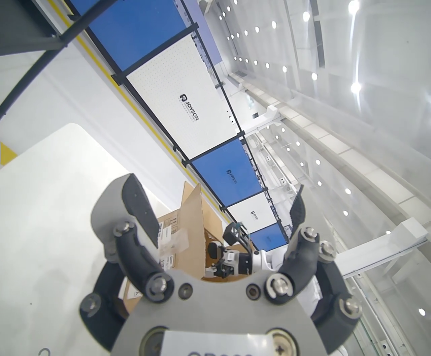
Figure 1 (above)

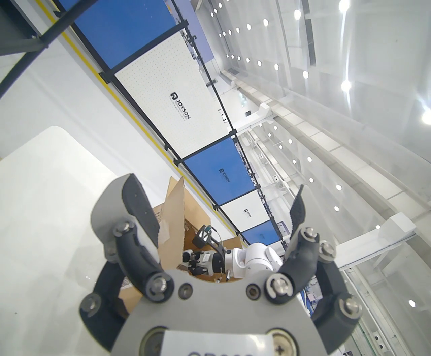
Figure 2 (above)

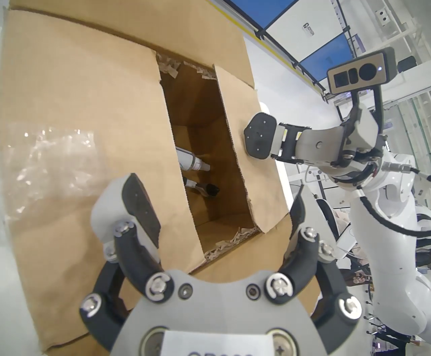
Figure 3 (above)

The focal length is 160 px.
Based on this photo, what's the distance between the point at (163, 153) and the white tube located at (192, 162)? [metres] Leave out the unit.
0.17

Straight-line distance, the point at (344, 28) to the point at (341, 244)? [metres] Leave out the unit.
3.76

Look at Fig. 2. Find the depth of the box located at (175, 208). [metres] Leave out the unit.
0.38

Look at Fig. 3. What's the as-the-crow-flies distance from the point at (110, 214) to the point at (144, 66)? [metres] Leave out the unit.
0.15

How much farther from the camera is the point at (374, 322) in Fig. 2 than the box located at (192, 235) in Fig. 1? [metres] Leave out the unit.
4.36

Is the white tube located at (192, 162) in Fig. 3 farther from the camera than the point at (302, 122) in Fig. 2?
no

